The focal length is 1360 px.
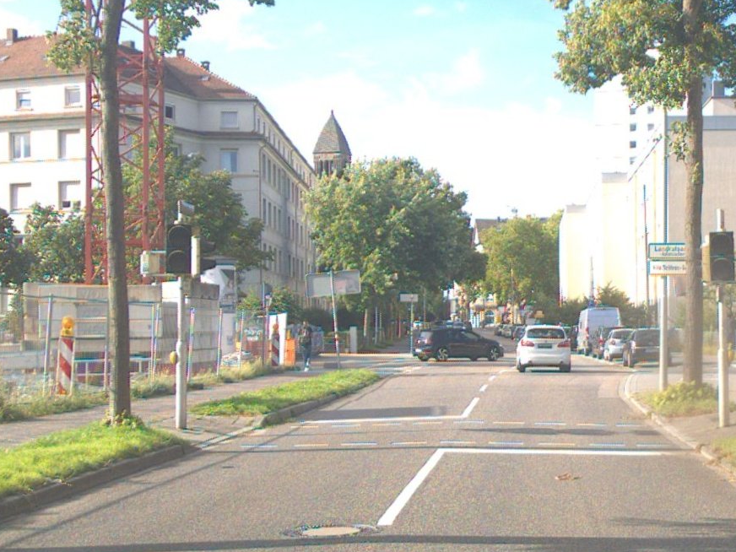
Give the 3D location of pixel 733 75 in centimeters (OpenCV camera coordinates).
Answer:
(716, -377, 2628)

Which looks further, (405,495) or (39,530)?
(405,495)

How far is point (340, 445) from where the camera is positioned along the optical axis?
20.4m

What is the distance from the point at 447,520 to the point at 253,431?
41.6 feet

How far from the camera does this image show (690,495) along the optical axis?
13319 millimetres

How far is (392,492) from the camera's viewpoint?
13708 mm

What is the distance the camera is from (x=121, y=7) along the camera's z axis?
18959 mm

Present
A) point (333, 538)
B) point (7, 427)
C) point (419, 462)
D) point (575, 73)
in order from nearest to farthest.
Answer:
point (333, 538)
point (419, 462)
point (7, 427)
point (575, 73)

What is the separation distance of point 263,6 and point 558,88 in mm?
13569

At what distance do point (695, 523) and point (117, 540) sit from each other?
471 cm

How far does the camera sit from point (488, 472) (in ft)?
51.5

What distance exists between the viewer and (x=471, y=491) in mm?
13534

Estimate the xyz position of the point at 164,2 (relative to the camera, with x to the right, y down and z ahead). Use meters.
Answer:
(-2.32, -2.99, 16.26)

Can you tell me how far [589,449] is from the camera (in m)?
19.0

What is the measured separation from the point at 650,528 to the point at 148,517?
450 cm

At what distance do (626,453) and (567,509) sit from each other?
246 inches

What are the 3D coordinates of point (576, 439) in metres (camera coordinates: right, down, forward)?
(3.17, 2.38, 20.59)

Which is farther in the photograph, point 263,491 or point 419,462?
point 419,462

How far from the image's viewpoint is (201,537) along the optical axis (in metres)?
11.0

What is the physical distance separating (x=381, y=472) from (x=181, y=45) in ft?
19.5

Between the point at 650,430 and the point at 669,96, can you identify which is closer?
the point at 650,430

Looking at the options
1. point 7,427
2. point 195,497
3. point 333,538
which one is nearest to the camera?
point 333,538

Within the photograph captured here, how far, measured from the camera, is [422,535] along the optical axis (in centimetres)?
1051
